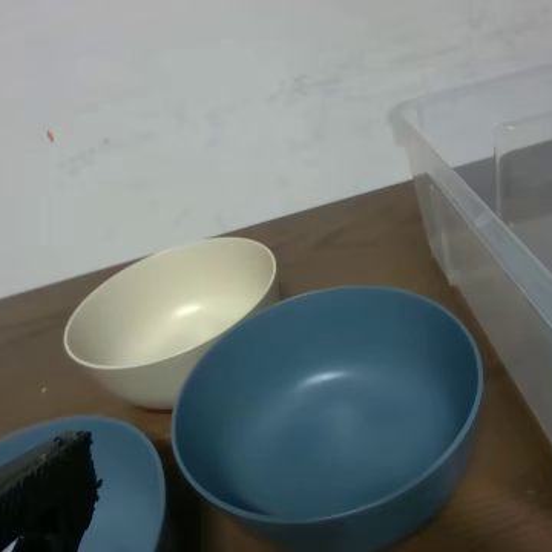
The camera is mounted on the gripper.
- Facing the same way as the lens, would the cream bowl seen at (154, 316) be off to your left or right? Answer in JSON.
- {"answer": "left"}
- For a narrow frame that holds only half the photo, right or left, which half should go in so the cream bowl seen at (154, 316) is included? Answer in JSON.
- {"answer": "left"}
